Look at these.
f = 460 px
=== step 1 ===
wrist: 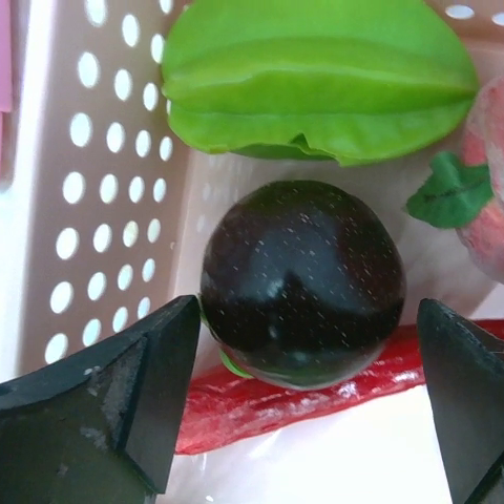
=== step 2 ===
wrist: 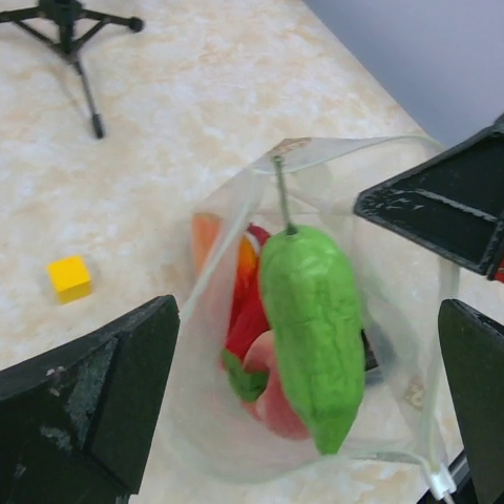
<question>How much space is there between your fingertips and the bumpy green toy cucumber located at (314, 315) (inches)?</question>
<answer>about 1.6 in</answer>
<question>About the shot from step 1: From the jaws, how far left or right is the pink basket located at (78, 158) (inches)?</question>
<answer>2.3 in to the left</answer>
